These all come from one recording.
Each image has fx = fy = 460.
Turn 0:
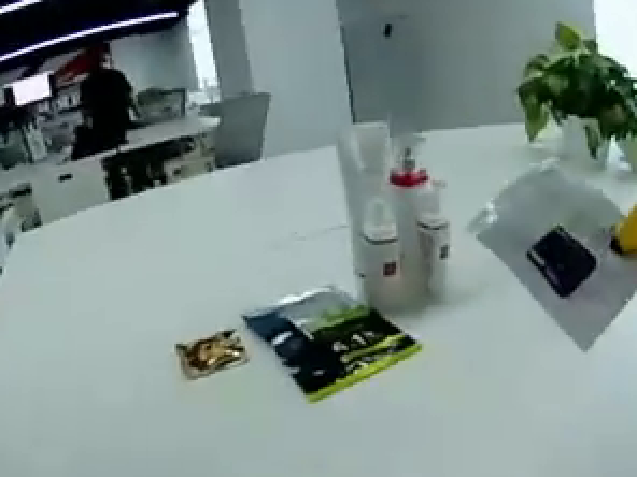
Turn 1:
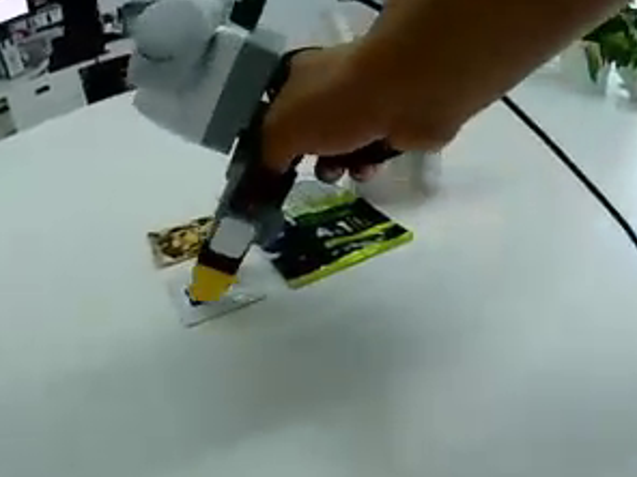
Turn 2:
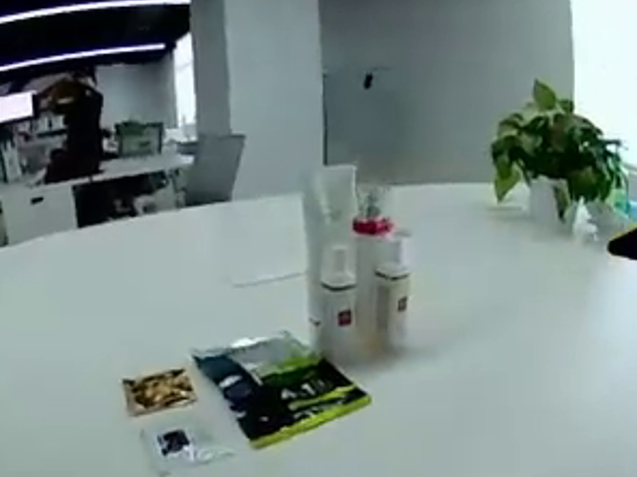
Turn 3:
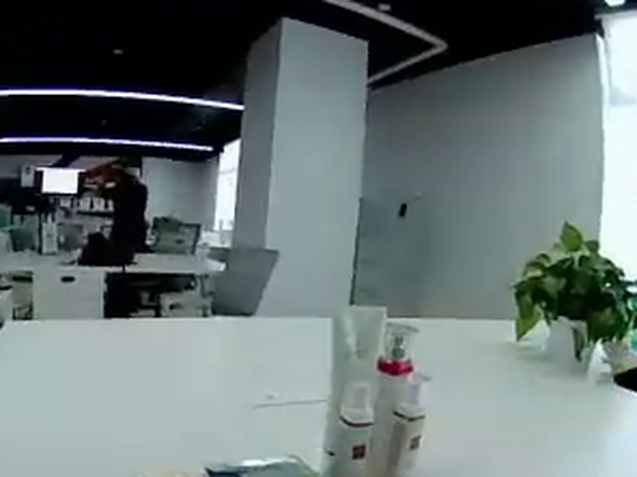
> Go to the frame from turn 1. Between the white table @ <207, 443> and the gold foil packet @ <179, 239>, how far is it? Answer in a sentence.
Measured in 3D, the distance from the gold foil packet @ <179, 239> to the white table @ <207, 443> is 21.5 centimeters.
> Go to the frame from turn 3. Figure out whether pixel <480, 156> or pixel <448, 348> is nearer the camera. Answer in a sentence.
Comparing how far pixel <448, 348> and pixel <480, 156> are from the camera, the nearer is pixel <448, 348>.
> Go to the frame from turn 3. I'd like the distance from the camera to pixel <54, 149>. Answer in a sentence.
Seen from the camera, pixel <54, 149> lies at a depth of 493.2 centimeters.
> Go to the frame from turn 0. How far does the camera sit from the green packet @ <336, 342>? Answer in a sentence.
The camera is separated from the green packet @ <336, 342> by 40.5 centimeters.
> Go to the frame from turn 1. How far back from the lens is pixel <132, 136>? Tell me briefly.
Pixel <132, 136> is at a depth of 68.0 centimeters.
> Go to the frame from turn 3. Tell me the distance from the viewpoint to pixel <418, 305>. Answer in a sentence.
From the look of it, pixel <418, 305> is 349.4 centimeters from the camera.
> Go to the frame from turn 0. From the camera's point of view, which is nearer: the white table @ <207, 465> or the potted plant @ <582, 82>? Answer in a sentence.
Measured from the camera, the closer of the white table @ <207, 465> and the potted plant @ <582, 82> is the white table.
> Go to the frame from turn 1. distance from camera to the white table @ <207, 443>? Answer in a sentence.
In camera coordinates, the white table @ <207, 443> has a depth of 21.8 centimeters.
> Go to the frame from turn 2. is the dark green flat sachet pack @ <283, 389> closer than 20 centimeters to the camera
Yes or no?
No
